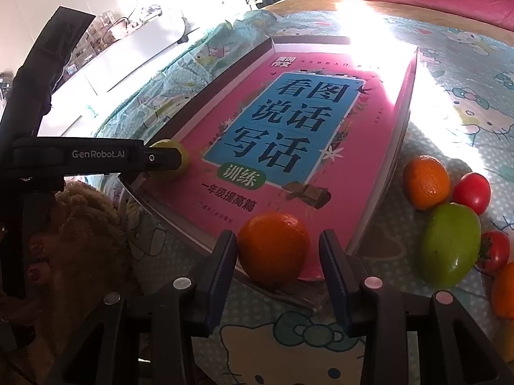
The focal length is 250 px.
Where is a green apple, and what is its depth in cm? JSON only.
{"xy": [449, 244], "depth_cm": 10.6}
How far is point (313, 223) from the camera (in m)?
0.16
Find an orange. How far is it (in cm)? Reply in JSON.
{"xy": [274, 245], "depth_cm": 11.6}
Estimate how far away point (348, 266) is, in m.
0.09
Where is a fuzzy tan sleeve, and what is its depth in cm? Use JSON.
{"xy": [84, 233], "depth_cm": 15.7}
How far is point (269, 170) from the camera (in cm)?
20.0
